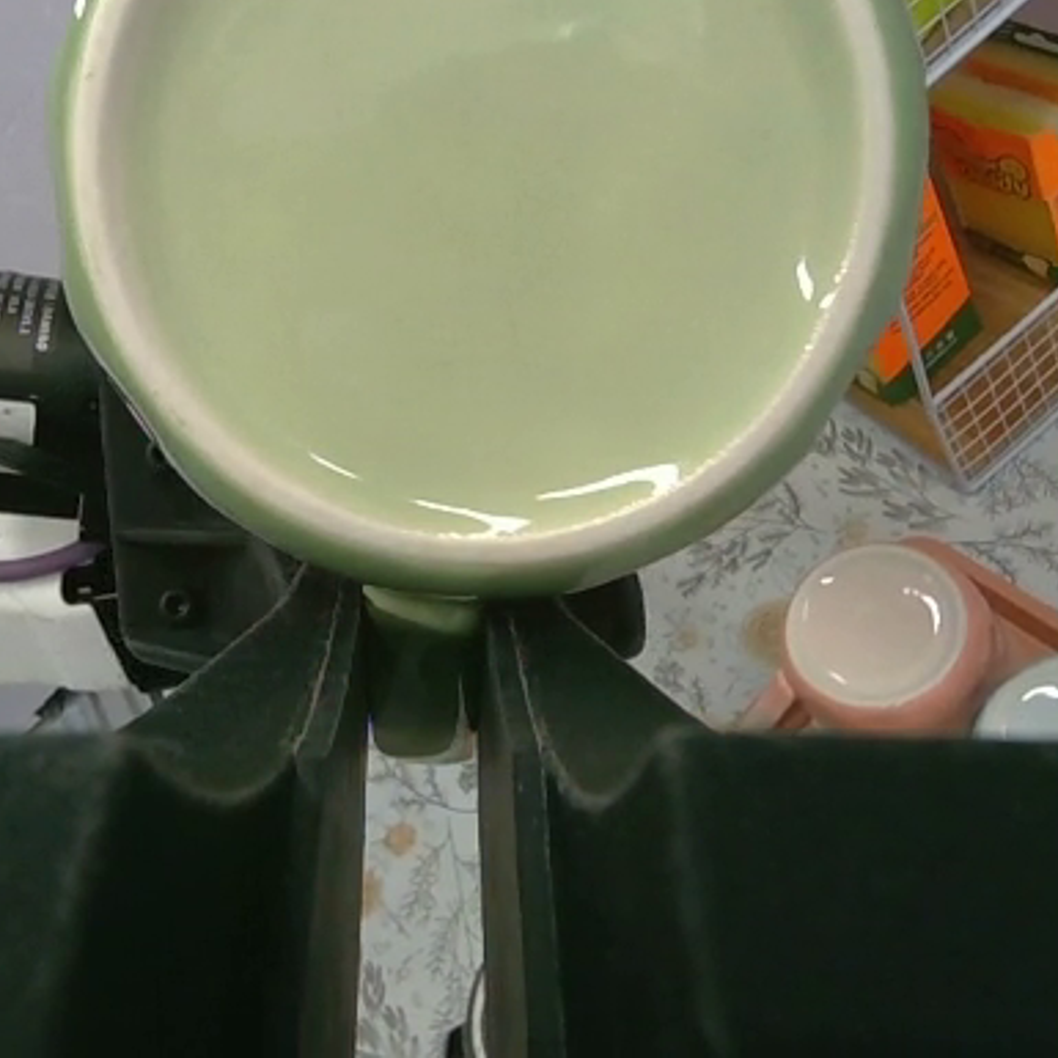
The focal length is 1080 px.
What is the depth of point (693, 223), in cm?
9.7
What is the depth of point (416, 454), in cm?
10.1
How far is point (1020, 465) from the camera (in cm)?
55.0
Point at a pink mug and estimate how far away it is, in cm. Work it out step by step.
Position in the image: (888, 633)
Endpoints: (783, 634), (1000, 645)
Apparent size = √((1000 − 783)² + (645 − 634)²) = 217 px
Real size ≈ 8.2 cm
Distance = focal length × real size ÷ apparent size = 1080 × 8.2 ÷ 217 = 40.8 cm
